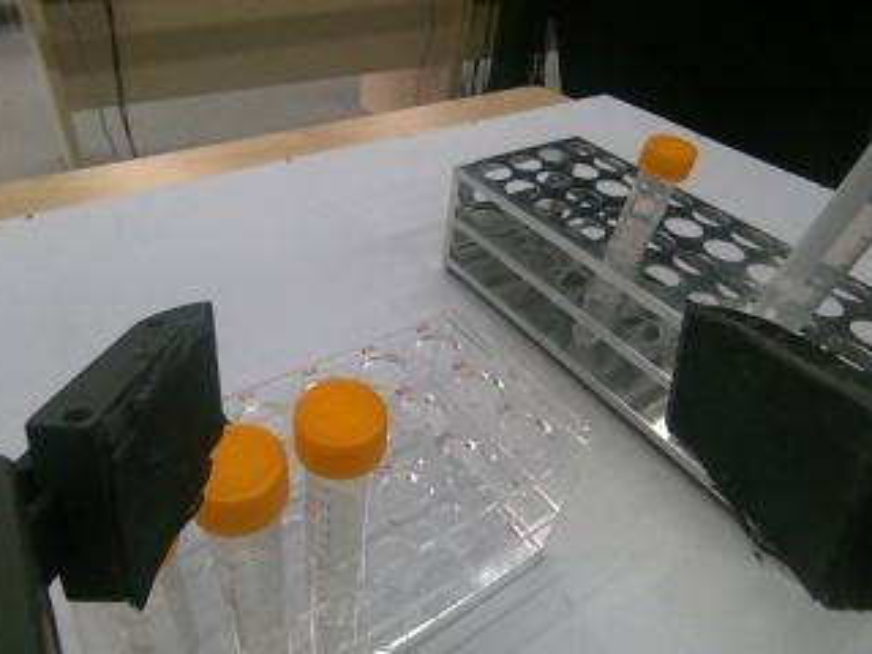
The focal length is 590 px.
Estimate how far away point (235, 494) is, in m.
0.113
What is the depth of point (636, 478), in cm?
27.0
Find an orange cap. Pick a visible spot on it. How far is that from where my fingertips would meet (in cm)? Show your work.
Where the fingertips would meet: at (437, 337), depth ≈ 11.2 cm
Orange cap: at (341, 412), depth ≈ 12.9 cm
Ahead = object depth − fingertip depth = 12.9 − 11.2 = 1.7 cm
Right of the fingertips ≈ -1.9 cm
Down from the fingertips ≈ 1.7 cm
Straight-line distance = √(ahead² + right² + down²) = √(1.7² + (-1.9)² + 1.7²) = 3.1 cm
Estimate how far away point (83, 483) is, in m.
0.063
